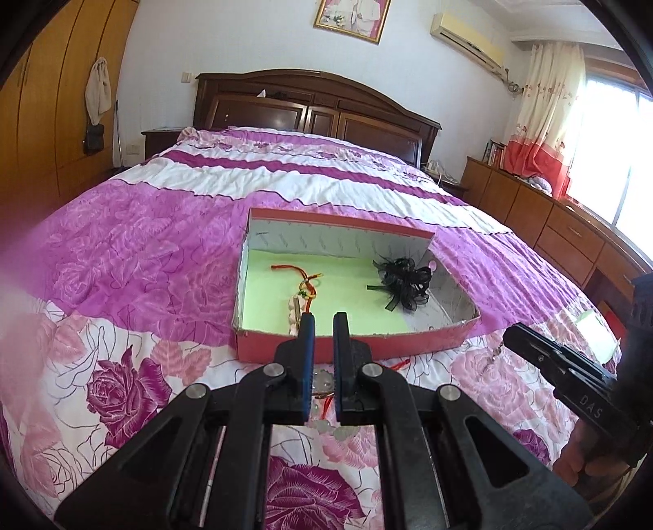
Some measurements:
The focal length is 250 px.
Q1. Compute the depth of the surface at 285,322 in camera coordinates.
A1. 0.257 m

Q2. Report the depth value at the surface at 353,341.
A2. 0.092 m

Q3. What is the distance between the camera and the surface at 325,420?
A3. 0.174 m

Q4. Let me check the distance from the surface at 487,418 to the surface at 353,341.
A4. 0.057 m

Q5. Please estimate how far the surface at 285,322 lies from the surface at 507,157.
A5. 2.451 m

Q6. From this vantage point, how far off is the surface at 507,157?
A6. 1.683 m

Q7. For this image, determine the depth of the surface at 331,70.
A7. 1.548 m

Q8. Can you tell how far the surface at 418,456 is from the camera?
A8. 0.041 m

